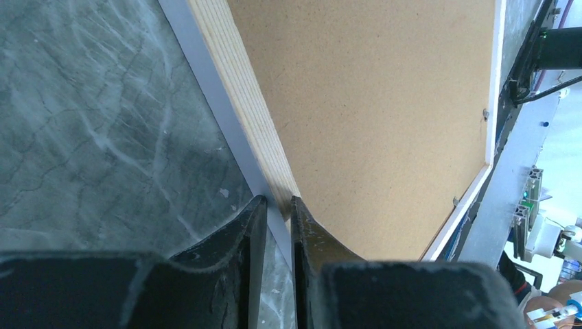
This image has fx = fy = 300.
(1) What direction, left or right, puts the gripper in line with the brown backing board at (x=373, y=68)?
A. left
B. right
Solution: B. right
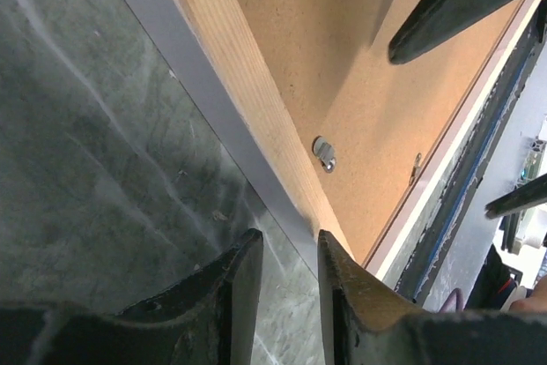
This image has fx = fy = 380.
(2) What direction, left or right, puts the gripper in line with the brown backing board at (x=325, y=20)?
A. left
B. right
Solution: B. right
